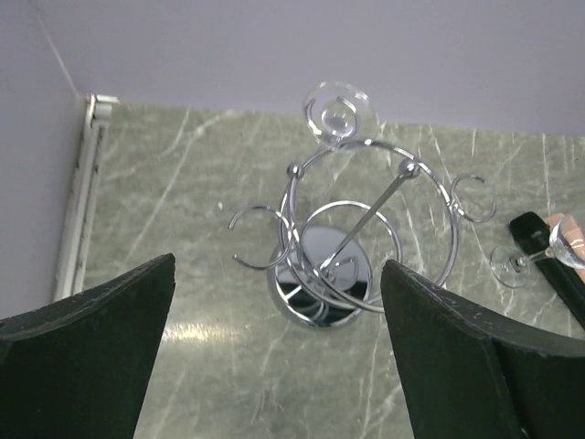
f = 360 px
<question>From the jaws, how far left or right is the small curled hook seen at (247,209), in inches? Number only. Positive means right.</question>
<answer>-2.4</answer>
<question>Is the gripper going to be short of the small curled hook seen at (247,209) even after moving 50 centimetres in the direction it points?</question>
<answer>nope</answer>
